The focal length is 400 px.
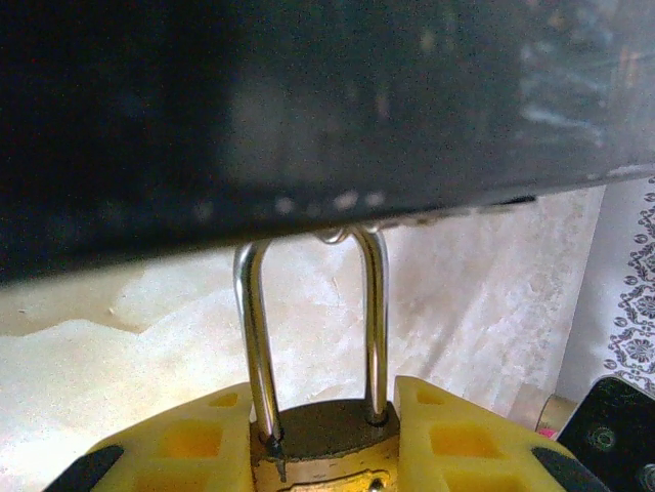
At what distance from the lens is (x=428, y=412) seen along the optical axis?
73mm

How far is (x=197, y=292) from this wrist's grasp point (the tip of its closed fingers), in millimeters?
49

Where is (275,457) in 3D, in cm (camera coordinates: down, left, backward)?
(3.6, 0.8, -7.0)

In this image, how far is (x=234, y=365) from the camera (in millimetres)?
132

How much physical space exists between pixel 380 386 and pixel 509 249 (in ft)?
0.841

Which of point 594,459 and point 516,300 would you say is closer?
point 594,459

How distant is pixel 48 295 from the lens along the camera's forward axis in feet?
0.295

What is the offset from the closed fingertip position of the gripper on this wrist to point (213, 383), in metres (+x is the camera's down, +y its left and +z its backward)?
(0.008, 0.035, -0.033)

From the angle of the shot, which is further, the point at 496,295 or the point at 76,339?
the point at 496,295

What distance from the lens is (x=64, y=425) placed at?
0.097 meters

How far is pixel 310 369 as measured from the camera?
160mm

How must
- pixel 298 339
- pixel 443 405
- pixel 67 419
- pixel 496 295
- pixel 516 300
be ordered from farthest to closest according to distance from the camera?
pixel 516 300
pixel 496 295
pixel 298 339
pixel 67 419
pixel 443 405

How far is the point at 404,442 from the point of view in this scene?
64 millimetres

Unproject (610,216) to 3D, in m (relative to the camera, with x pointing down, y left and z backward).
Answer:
(-0.048, -0.423, -0.581)

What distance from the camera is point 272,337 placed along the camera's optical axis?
0.142 metres

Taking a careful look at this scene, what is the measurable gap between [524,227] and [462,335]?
113 millimetres

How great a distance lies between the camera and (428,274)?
216mm

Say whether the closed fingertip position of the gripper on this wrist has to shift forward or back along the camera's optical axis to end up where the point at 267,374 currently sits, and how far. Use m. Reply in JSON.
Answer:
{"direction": "back", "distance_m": 0.020}

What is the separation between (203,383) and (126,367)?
0.026 meters

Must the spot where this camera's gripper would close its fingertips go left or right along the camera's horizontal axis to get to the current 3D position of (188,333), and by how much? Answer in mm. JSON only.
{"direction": "left", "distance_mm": 39}

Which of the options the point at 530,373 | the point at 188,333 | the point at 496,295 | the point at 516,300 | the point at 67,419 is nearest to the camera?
the point at 67,419

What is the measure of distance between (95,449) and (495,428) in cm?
6.5

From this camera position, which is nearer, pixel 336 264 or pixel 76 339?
pixel 76 339

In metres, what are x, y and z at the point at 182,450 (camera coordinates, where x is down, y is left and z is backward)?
(0.035, 0.024, -0.070)

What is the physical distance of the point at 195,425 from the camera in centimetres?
7.2

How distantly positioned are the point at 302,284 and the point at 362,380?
6.9 centimetres
